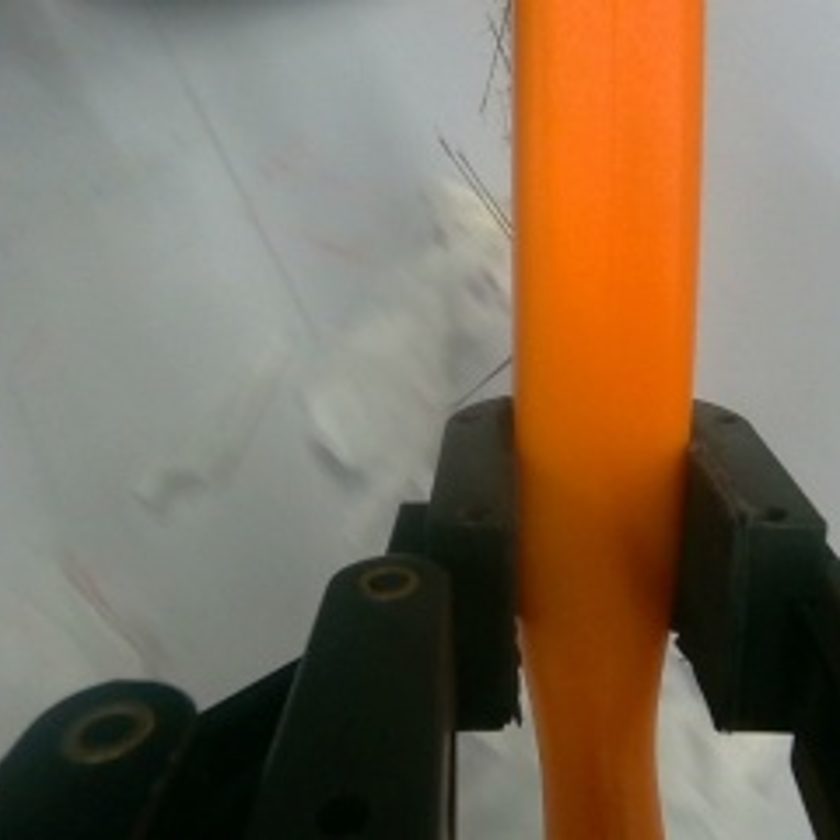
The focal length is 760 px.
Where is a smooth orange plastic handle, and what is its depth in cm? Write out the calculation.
Position in the image: (607, 351)
Endpoints: (516, 420), (691, 420)
Size in the image = 691 - 516 = 175 px
Real size ≈ 2.1 cm
Depth = focal length * real size / size in the image = 760 * 2.1 / 175 = 9.1 cm
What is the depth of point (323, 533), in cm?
22.6
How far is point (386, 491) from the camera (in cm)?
22.9
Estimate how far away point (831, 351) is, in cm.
23.7
